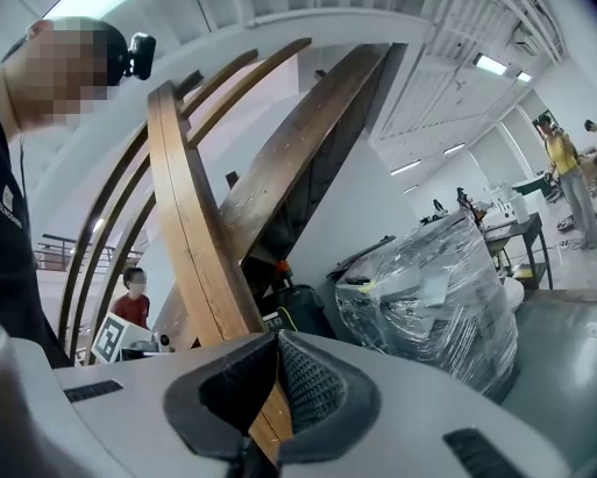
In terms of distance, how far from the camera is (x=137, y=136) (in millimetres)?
621

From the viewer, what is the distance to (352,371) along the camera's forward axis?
62 millimetres

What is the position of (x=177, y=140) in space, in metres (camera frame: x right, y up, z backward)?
(-0.453, 0.388, -0.533)

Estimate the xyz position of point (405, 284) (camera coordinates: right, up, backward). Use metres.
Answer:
(0.375, -0.154, -0.563)

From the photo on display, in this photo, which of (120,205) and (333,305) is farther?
(333,305)

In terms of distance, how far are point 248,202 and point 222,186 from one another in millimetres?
1823

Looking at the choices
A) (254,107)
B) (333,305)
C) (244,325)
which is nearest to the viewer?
(244,325)

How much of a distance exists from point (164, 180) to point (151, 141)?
26.7cm

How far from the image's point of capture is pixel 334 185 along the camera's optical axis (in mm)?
2233

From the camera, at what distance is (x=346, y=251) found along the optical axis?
6.649ft

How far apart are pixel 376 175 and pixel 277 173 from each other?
210.7 centimetres

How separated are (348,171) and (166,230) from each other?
7.582ft

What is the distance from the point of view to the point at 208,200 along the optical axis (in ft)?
1.860

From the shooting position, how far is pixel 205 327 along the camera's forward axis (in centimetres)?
40.6

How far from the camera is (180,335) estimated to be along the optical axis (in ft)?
1.769

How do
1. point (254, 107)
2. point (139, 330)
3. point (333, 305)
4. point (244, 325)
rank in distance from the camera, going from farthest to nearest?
point (254, 107), point (333, 305), point (244, 325), point (139, 330)

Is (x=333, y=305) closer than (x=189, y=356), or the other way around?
(x=189, y=356)

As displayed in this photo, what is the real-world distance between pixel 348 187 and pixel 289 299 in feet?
5.626

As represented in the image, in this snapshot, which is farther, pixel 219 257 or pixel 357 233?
pixel 357 233

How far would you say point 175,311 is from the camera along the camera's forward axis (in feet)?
1.830

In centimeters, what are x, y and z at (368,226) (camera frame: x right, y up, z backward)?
(85.8, 15.9, -211.8)

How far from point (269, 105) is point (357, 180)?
6.434ft

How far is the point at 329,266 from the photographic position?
197.7 cm
